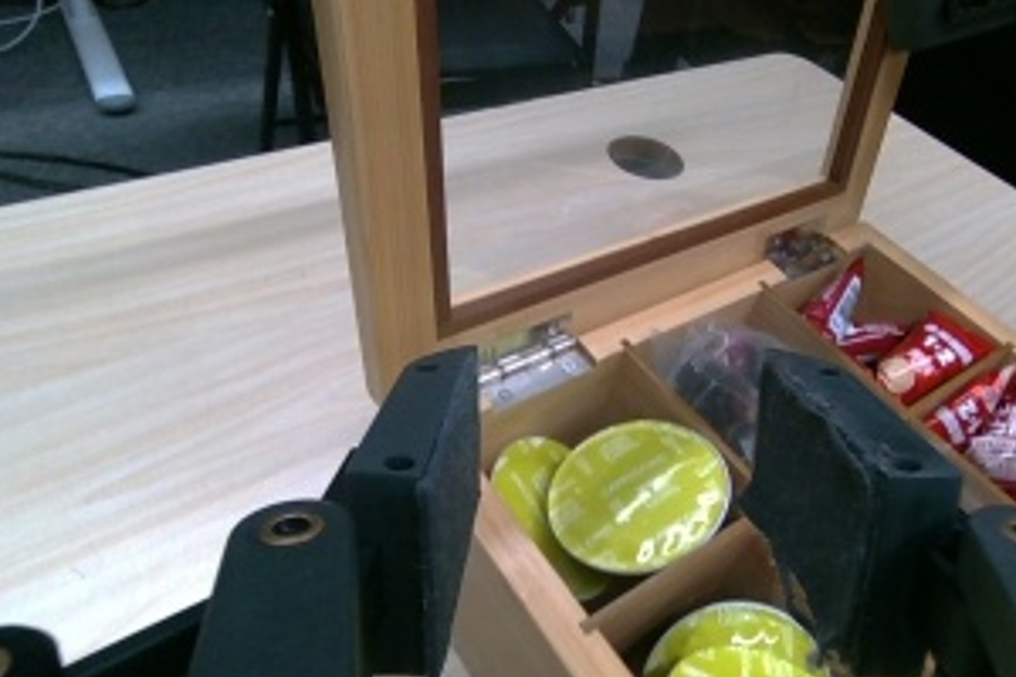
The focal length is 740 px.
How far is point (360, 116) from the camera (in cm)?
16.5
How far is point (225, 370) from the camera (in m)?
0.30
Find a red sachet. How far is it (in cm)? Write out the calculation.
Pixel: (939, 346)
Edge pixels: (906, 335), (949, 379)
Apparent span = sqrt((949 - 906)**2 + (379 - 335)**2) = 62 px
Real span ~ 2.2 cm
Distance from the camera = focal length * real span / apparent span = 740 * 2.2 / 62 = 26.3 cm
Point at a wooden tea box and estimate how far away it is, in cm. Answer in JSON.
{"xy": [567, 221], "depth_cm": 23.3}
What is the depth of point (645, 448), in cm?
22.4
